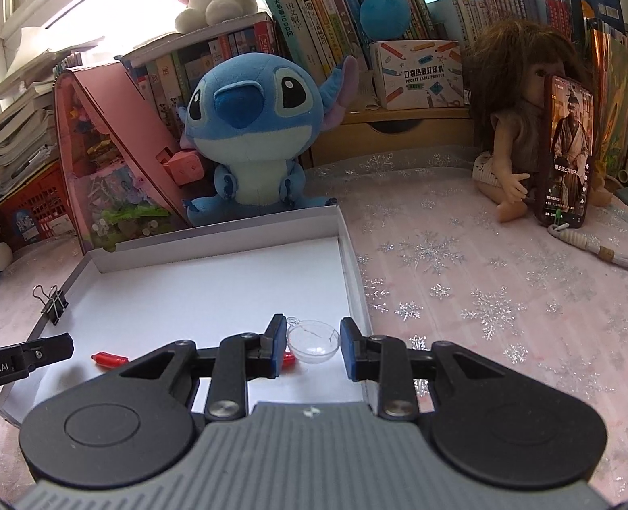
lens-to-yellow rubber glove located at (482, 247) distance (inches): Not in frame.
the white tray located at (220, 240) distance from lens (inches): 11
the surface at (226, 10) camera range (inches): 12
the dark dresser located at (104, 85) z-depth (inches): No dark dresser in view.
